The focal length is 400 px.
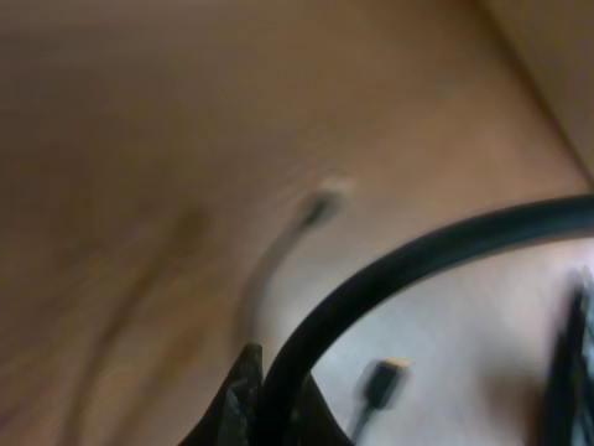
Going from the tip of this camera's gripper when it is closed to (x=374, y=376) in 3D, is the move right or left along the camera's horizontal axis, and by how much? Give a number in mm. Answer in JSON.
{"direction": "right", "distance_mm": 60}

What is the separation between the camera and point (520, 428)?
38.3cm

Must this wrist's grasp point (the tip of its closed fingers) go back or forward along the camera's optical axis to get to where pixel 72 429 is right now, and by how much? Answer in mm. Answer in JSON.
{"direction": "forward", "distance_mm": 74}

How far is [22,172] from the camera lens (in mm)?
189

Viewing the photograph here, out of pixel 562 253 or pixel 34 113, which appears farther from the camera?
pixel 562 253

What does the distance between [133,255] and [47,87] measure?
4.03 inches

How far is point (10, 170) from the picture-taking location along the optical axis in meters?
0.19

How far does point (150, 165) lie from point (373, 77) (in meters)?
0.28

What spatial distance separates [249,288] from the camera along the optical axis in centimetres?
24.8

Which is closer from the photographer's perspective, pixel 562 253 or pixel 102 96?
pixel 102 96

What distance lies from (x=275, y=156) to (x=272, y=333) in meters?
0.13

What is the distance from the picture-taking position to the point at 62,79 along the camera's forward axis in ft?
0.71

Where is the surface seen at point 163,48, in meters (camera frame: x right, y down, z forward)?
(-0.090, -0.117, 0.266)

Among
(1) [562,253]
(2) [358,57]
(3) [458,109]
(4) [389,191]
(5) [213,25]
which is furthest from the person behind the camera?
(1) [562,253]

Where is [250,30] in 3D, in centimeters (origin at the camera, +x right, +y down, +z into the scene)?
(-3.8, -15.8, 32.7)

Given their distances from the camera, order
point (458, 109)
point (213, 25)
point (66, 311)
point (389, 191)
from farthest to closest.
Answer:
point (458, 109), point (389, 191), point (213, 25), point (66, 311)

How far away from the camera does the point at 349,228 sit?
32.4 cm

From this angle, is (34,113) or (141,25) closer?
(34,113)

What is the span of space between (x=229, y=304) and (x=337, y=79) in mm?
246

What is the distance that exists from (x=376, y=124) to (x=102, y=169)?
0.27 meters

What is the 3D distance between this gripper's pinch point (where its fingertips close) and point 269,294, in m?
0.16

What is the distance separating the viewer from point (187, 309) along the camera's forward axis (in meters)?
0.22

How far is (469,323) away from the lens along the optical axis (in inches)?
15.21

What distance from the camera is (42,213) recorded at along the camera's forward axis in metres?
0.19

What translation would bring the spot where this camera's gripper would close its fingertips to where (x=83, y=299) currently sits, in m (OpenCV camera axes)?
(-0.098, 0.003, 0.093)

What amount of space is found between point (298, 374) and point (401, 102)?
417mm

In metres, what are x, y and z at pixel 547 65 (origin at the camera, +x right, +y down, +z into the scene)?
(0.479, -0.302, 0.786)
